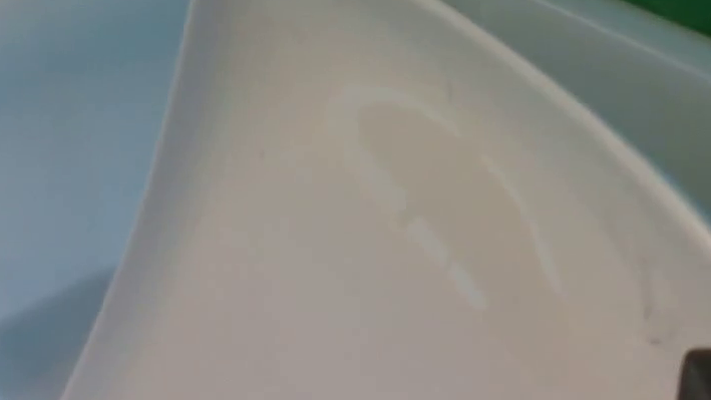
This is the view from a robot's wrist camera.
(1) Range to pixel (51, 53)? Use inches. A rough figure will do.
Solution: 15in
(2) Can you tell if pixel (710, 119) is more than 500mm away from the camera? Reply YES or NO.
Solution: NO
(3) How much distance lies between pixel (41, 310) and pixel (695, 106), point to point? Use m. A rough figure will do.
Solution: 0.30m
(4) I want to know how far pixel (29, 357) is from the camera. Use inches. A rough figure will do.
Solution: 16in
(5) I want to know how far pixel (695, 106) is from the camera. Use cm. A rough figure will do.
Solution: 30cm
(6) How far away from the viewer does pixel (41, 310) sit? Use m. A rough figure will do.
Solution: 0.43m
